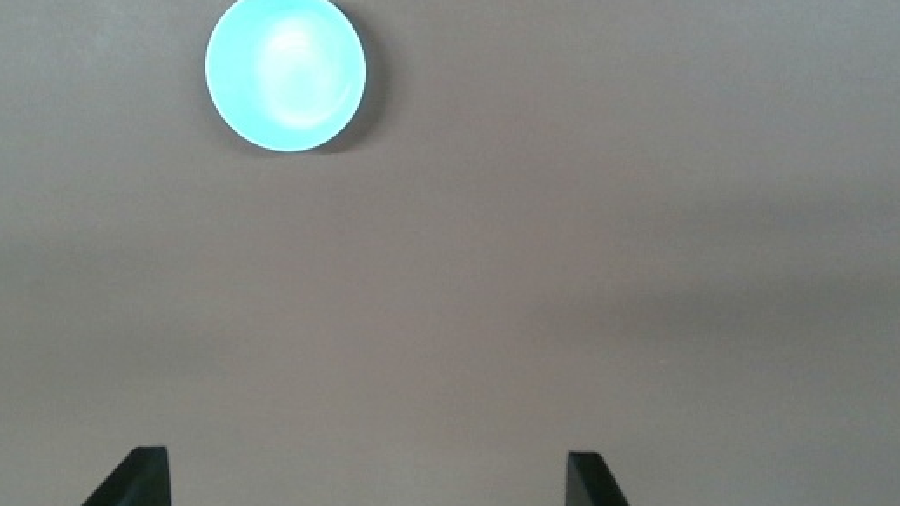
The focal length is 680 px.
**Question:** how far is the hand from the blue bowl at column 284, row 54 at the finger tips
**Answer:** The blue bowl at column 284, row 54 is 42.2 centimetres away.

